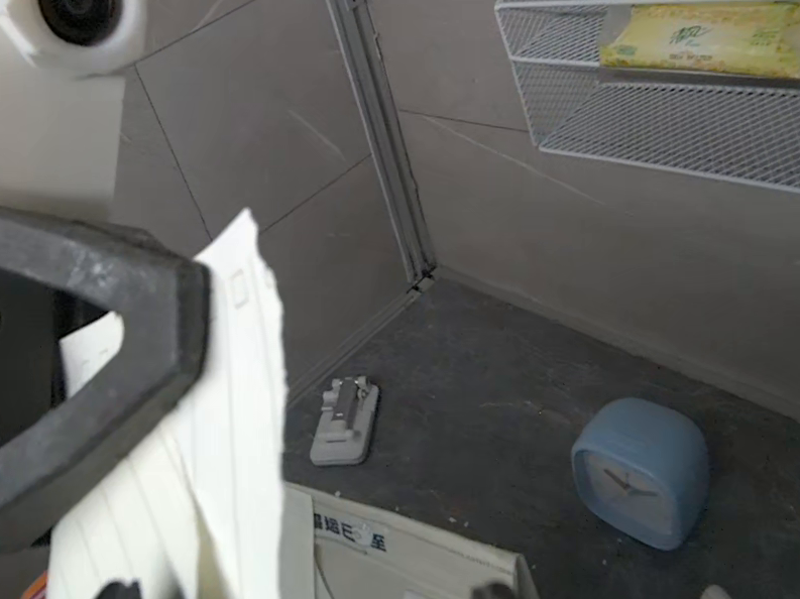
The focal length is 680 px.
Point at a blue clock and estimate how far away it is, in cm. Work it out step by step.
Location: (643, 446)
Edges: (611, 523), (676, 412)
Size in the image = sqrt((676 - 611)^2 + (523 - 412)^2) = 129 px
Real size ≈ 10.6 cm
Distance from the camera = focal length * real size / size in the image = 680 * 10.6 / 129 = 55.9 cm
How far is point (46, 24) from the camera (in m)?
0.160
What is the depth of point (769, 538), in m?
0.543
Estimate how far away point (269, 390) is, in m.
0.080
